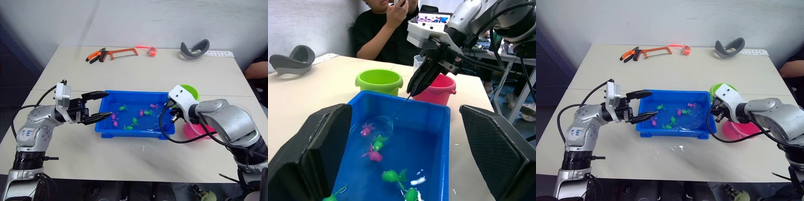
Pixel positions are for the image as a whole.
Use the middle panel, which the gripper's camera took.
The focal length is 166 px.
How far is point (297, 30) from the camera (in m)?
0.676
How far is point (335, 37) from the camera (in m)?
0.848
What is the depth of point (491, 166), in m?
0.068
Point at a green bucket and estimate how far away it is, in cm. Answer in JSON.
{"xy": [379, 81], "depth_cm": 47.4}
